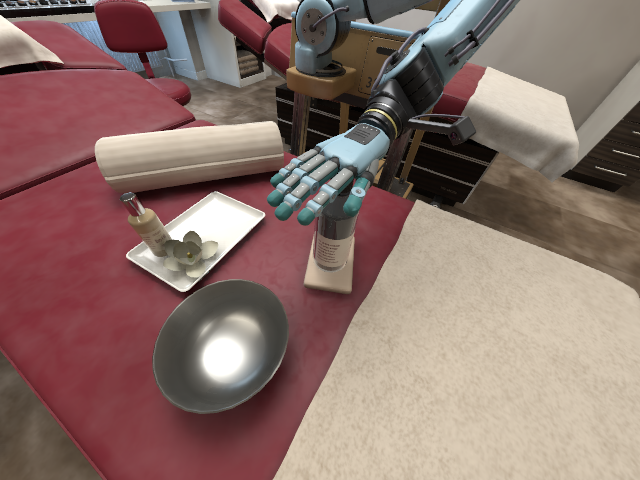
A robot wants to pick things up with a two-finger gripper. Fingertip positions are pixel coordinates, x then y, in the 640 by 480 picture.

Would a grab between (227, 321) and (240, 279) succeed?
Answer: Yes

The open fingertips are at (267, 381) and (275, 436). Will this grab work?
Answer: No

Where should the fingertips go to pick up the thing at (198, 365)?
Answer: [[233, 368], [236, 421]]

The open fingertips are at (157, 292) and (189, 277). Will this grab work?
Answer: No

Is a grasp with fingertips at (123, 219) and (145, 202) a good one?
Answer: Yes

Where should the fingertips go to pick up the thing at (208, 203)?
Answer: [[120, 219], [157, 209]]

